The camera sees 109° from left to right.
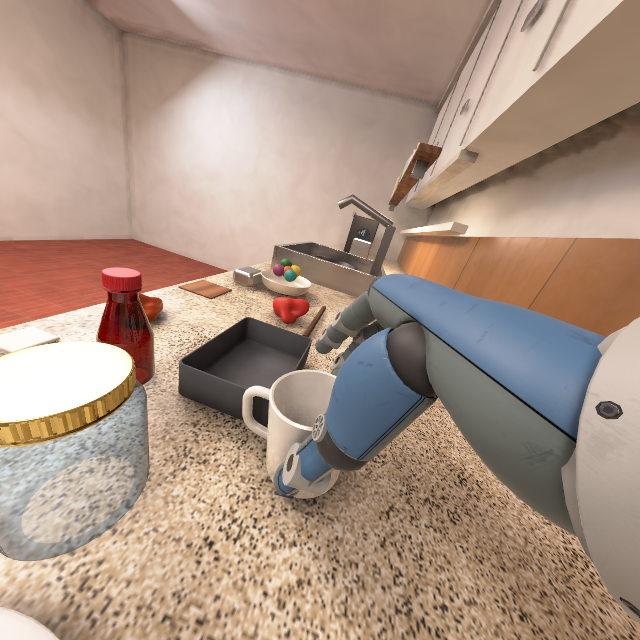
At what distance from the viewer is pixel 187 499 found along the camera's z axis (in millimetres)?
211

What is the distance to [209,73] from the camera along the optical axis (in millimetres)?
2921

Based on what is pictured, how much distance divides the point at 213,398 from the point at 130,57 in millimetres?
5123

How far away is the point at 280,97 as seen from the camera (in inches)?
112.26

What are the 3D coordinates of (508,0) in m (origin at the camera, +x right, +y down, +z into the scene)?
(0.962, -1.631, 1.165)

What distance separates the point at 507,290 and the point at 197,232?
4.157m

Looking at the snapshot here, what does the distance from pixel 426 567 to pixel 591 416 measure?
0.267 m

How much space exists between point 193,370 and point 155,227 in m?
4.670

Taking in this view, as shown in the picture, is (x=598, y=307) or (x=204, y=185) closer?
(x=598, y=307)

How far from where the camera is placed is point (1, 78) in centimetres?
223.6

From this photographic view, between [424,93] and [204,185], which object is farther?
[204,185]

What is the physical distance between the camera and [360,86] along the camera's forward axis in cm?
264.5

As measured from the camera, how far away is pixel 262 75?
2.813 meters

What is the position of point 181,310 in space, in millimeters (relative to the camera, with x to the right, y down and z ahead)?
(-310, -21, 510)

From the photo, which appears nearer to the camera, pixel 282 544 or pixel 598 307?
pixel 282 544

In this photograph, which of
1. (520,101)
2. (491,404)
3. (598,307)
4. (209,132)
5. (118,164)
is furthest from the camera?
(118,164)

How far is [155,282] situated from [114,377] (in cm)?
313.2

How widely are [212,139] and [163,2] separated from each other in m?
1.115

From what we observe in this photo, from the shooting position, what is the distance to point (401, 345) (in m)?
0.110

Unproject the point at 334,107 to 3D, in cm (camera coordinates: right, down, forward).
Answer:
(17.6, -258.1, 277.3)

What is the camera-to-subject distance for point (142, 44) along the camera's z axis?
2966mm

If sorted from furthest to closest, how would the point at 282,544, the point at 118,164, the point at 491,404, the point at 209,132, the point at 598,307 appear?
the point at 118,164, the point at 209,132, the point at 598,307, the point at 282,544, the point at 491,404

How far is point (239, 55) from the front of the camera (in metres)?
2.746
